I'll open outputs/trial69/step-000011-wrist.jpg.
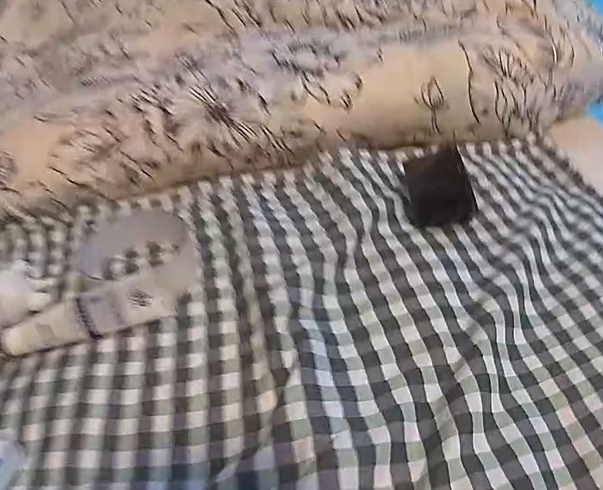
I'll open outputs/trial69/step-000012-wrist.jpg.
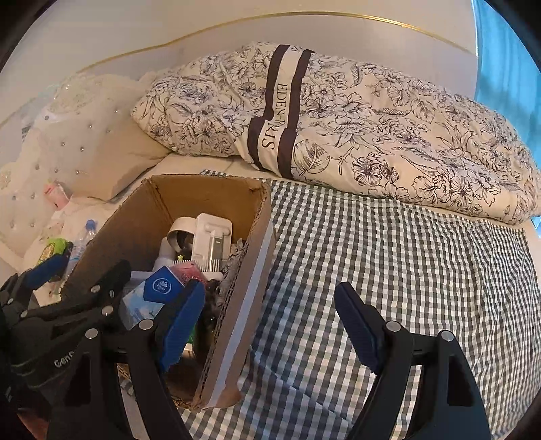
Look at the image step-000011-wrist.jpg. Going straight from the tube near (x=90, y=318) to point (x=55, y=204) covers 178mm.
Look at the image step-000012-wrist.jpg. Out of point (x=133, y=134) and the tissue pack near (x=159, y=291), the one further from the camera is point (x=133, y=134).
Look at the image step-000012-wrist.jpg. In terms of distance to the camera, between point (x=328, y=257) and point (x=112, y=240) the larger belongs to point (x=328, y=257).
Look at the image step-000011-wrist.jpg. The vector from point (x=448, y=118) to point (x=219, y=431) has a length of 355mm.
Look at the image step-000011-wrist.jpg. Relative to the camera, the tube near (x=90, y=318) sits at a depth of 270mm.
